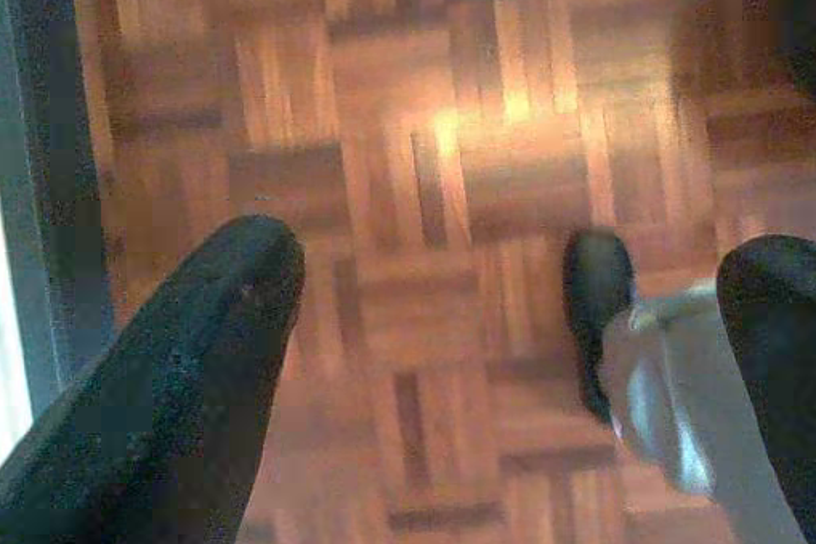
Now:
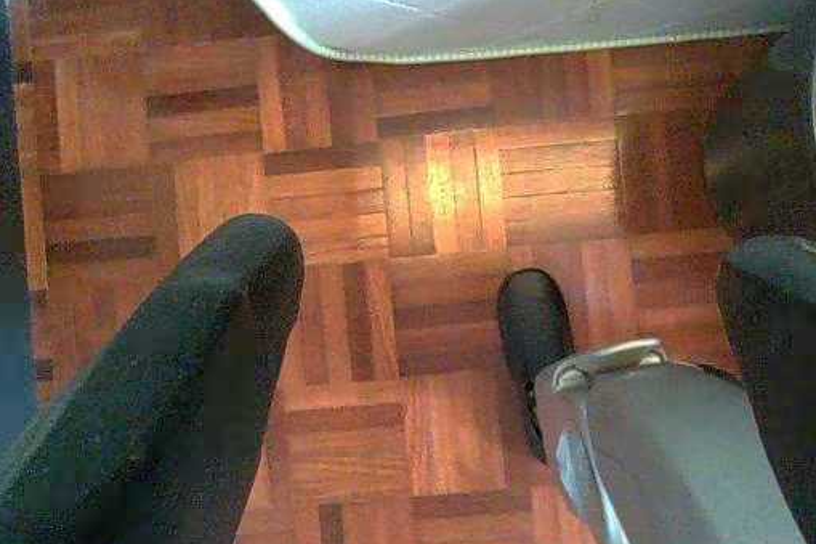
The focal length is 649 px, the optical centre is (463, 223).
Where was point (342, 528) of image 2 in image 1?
[417, 395]
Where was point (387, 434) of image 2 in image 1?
[460, 302]
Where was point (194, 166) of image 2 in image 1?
[256, 35]
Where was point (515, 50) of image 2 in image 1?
out of view
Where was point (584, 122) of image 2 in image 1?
out of view
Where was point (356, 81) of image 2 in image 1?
out of view
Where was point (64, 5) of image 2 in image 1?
out of view
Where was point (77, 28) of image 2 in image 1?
out of view
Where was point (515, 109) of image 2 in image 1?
out of view
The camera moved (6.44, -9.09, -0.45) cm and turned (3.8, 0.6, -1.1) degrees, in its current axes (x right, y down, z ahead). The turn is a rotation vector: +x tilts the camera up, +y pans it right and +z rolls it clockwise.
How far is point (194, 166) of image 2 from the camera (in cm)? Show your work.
Match in image 1: (256, 35)
Lens distortion: small
With the camera's turn undone = (256, 35) rotated by (-3.8, -0.6, 1.1) degrees = (255, 76)
Shift in y = 76 - 166 = -90 px
Pixels from centre = 76 - 223 = -147 px
Depth = (focal length × move down - pixels from centre × move ahead) / shift = (649 × (-9.09) - (-147) × (-0.45)) / (-90) = (-5899.41 - 66.15) / (-90) = -5965.56 / (-90) = 66.3 cm
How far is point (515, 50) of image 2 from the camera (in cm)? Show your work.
Match in image 1: out of view, so can't triangulate
Depth ≈ 63.8 cm
